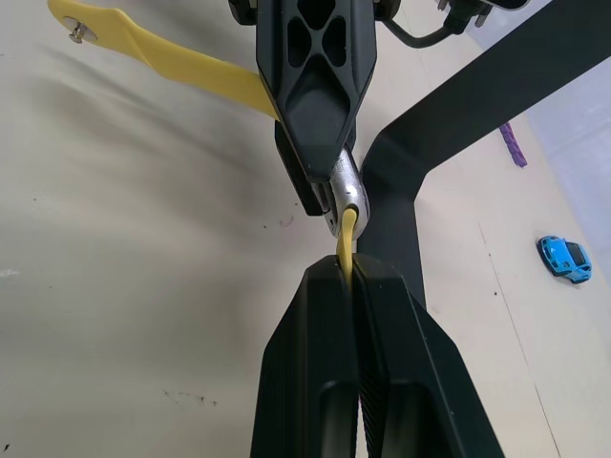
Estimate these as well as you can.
In camera coordinates, the surface at (370,350) has a depth of 64mm.
The distance between the camera and the surface at (452,93) comes out to 220mm.
The estimated depth of the surface at (330,149) from the camera is 88mm.
The z-distance from the camera to the surface at (228,394) is 133mm.
Between the surface at (482,358) and the surface at (546,237), the nearer to the camera turns out to be the surface at (482,358).
